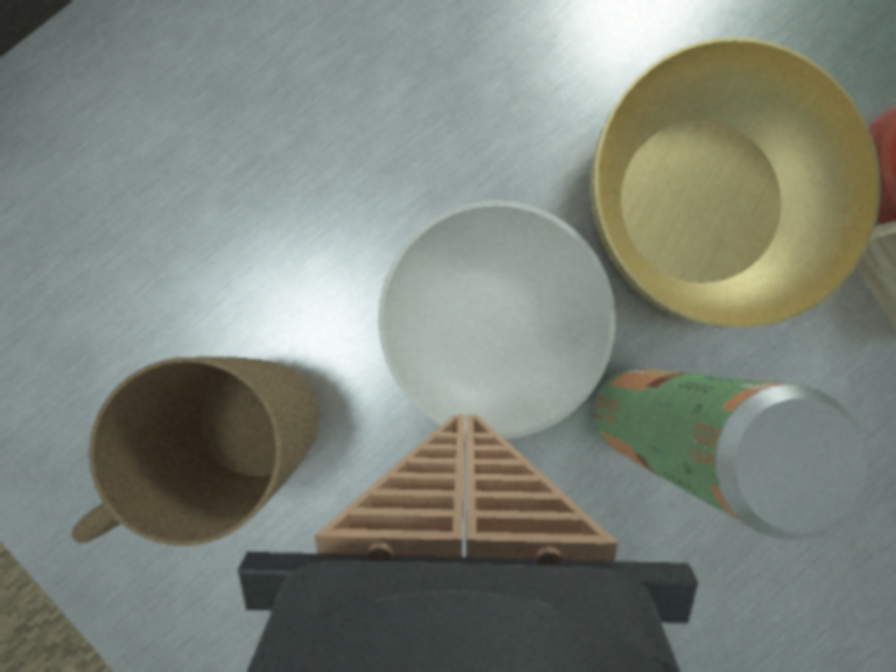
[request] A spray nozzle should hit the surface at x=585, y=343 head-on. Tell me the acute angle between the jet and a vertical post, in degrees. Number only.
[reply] 47
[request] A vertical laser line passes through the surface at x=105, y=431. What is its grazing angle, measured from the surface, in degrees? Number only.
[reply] 1
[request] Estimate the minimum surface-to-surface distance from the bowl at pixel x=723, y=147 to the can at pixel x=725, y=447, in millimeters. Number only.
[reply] 29
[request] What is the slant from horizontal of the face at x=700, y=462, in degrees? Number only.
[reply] 90
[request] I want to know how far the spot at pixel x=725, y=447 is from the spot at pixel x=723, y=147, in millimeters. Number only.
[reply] 215
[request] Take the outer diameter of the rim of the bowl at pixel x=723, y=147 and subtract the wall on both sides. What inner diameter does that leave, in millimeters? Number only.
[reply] 152
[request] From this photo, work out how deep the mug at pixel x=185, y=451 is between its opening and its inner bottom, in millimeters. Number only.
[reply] 87
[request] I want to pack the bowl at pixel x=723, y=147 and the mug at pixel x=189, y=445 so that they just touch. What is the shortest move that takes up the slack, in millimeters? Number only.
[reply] 178
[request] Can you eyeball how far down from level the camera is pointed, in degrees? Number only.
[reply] 87
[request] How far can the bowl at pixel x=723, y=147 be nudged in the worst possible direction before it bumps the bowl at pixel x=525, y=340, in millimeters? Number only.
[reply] 6
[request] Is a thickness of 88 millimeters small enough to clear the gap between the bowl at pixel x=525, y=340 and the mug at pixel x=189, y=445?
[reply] nope
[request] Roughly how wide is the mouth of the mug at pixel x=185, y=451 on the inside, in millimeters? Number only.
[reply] 72
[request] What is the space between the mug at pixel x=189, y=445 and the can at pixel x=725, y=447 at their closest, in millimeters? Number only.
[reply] 158
